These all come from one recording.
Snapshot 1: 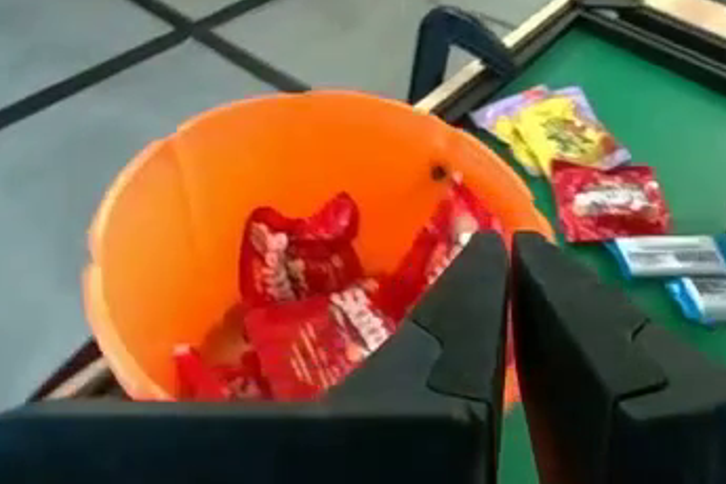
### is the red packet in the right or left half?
right

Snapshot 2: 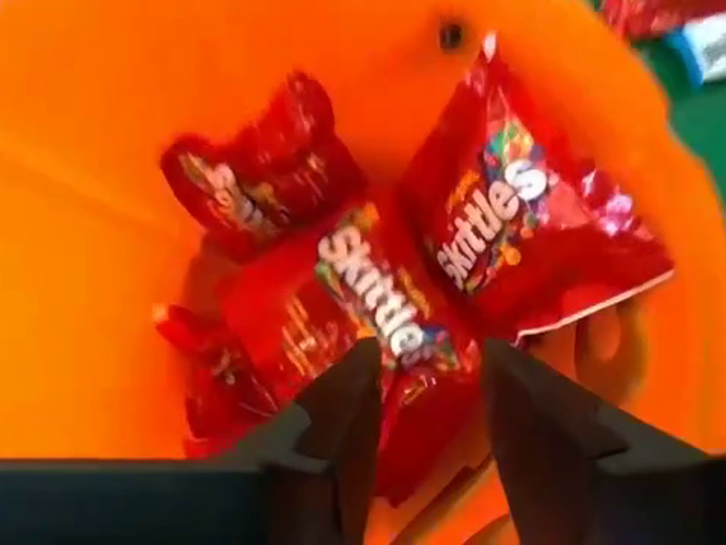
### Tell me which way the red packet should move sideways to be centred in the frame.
left

